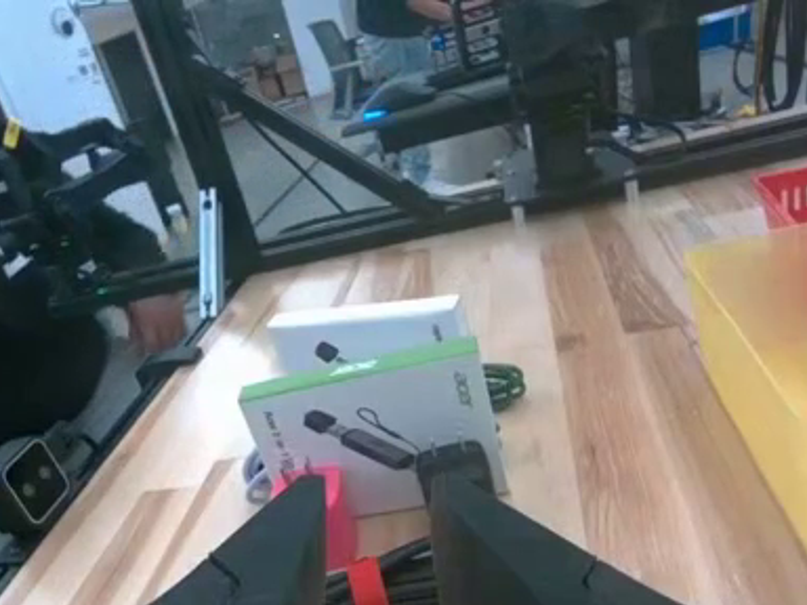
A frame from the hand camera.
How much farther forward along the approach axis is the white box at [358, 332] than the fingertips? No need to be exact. About 27 cm.
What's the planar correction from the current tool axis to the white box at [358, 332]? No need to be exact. Right by 1 cm, then down by 5 cm.
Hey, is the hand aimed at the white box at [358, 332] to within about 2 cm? No.
